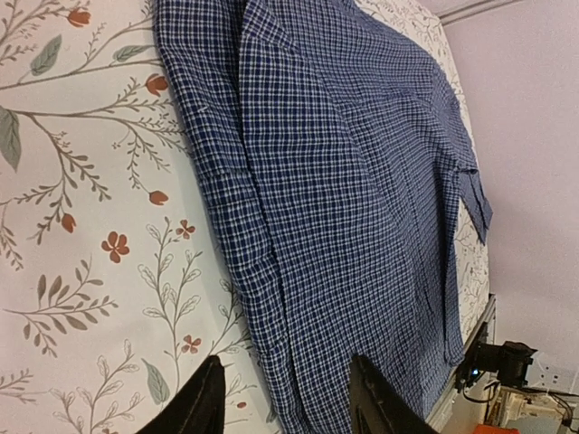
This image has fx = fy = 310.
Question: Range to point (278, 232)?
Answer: It's 216mm away.

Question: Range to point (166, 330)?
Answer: It's 173mm away.

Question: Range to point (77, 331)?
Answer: It's 138mm away.

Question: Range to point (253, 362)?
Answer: It's 212mm away.

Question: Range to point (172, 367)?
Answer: It's 172mm away.

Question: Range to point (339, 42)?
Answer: It's 275mm away.

